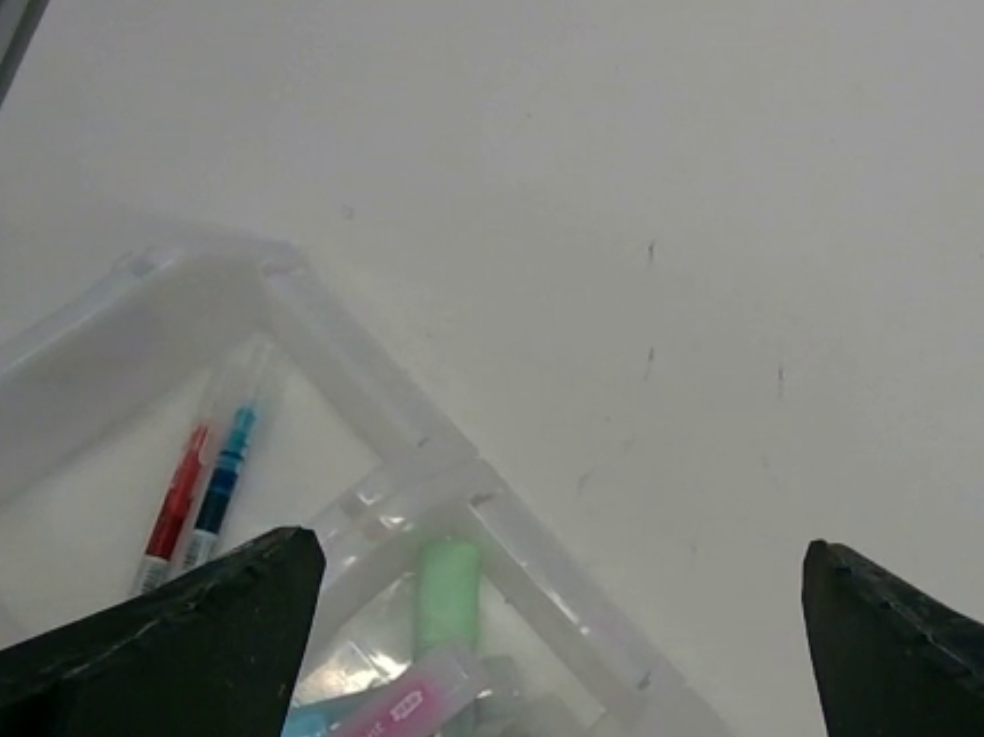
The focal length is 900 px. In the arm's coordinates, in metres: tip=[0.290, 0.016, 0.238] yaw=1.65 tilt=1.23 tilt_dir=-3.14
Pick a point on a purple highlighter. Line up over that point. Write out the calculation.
Purple highlighter: pixel (441, 685)
Where the gripper would land: (467, 671)
Gap right in the picture: about -0.008 m
Gap up in the picture: about -0.005 m
Picture right, in the arm's axes = (cos(yaw), sin(yaw)) = (cos(1.65), sin(1.65)) = (-0.079, 0.997)
Picture up, in the arm's axes = (-sin(yaw), cos(yaw)) = (-0.997, -0.079)
Move = gap right * picture right + gap up * picture up = -0.008 * (-0.079, 0.997) + (-0.005) * (-0.997, -0.079) = (0.006, -0.008) m
Target = tip + move = (0.290, 0.016) + (0.006, -0.008) = (0.296, 0.008) m
Length of the move = sqrt(0.006^2 + (-0.008)^2) = 0.010 m
Lined up before the move (within 0.02 m)? 0.010 < 0.02, so yes
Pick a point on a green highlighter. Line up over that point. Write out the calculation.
Green highlighter: pixel (446, 601)
Where the gripper would land: (467, 671)
Gap right in the picture: about -0.008 m
Gap up in the picture: about 0.027 m
Picture right, in the arm's axes = (cos(yaw), sin(yaw)) = (cos(1.65), sin(1.65)) = (-0.079, 0.997)
Picture up, in the arm's axes = (-sin(yaw), cos(yaw)) = (-0.997, -0.079)
Move = gap right * picture right + gap up * picture up = -0.008 * (-0.079, 0.997) + 0.027 * (-0.997, -0.079) = (-0.026, -0.010) m
Target = tip + move = (0.290, 0.016) + (-0.026, -0.010) = (0.264, 0.006) m
Length of the move = sqrt((-0.026)^2 + (-0.010)^2) = 0.028 m
Lined up before the move (within 0.02 m)? 0.028 >= 0.02, so no
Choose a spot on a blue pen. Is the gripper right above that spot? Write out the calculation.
Blue pen: pixel (259, 377)
Where the gripper would land: (467, 671)
Gap right in the picture: about -0.091 m
Gap up in the picture: about 0.122 m
Picture right, in the arm's axes = (cos(yaw), sin(yaw)) = (cos(1.65), sin(1.65)) = (-0.079, 0.997)
Picture up, in the arm's axes = (-sin(yaw), cos(yaw)) = (-0.997, -0.079)
Move = gap right * picture right + gap up * picture up = -0.091 * (-0.079, 0.997) + 0.122 * (-0.997, -0.079) = (-0.114, -0.100) m
Target = tip + move = (0.290, 0.016) + (-0.114, -0.100) = (0.176, -0.084) m
Length of the move = sqrt((-0.114)^2 + (-0.100)^2) = 0.152 m
Lined up (within 0.02 m)? 0.152 >= 0.02, so no
